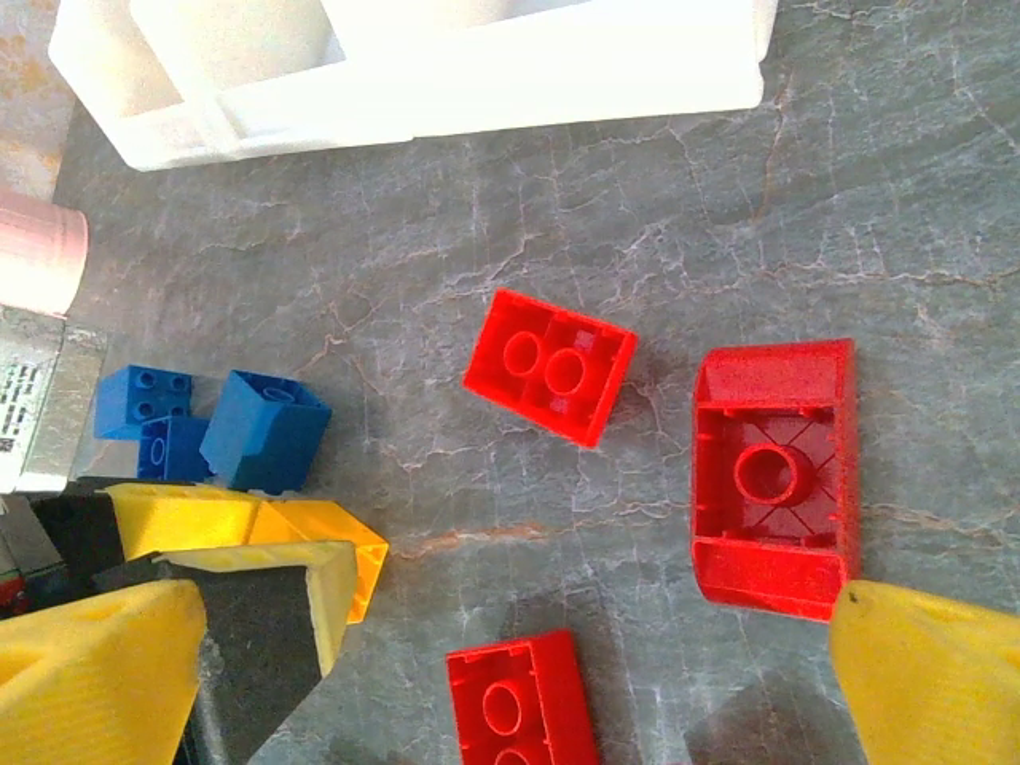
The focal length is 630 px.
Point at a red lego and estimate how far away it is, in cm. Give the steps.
Pixel: (773, 486)
Endpoints: (775, 346), (775, 611)
Apparent size = 611 − 346 = 265 px
True size ≈ 5.8 cm
Depth = focal length × true size ÷ apparent size = 630 × 5.8 ÷ 265 = 13.8 cm
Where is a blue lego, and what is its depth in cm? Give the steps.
Pixel: (266, 426)
Endpoints: (214, 416), (315, 454)
Apparent size = √((315 − 214)² + (454 − 416)²) = 108 px
True size ≈ 4.3 cm
Depth = focal length × true size ÷ apparent size = 630 × 4.3 ÷ 108 = 25.1 cm
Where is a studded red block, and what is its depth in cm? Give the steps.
Pixel: (518, 692)
Endpoints: (456, 722), (584, 696)
Apparent size = √((584 − 456)² + (722 − 696)²) = 131 px
True size ≈ 3.6 cm
Depth = focal length × true size ÷ apparent size = 630 × 3.6 ÷ 131 = 17.3 cm
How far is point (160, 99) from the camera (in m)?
0.354
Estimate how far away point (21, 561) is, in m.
0.154
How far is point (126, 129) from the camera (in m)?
0.337
